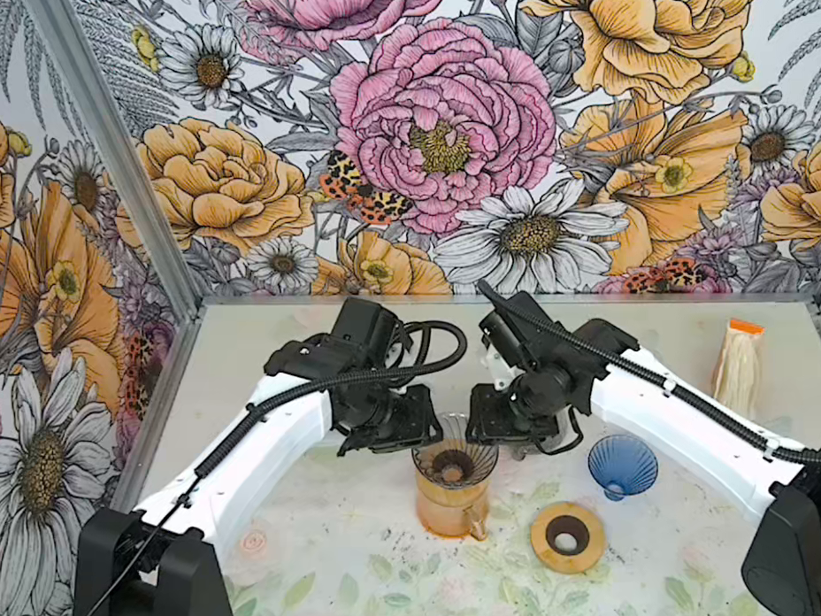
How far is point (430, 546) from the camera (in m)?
0.934
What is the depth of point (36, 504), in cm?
85.2
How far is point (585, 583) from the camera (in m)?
0.908
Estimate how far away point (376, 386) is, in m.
0.726
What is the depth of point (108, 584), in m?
0.437
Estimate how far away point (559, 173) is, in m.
1.080
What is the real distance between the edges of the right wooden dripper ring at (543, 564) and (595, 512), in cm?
11.4
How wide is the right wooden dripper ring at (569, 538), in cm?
9.8
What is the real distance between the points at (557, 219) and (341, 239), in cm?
38.0
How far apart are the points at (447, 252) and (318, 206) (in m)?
0.232
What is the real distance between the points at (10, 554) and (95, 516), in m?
0.474
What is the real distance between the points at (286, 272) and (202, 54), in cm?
40.0
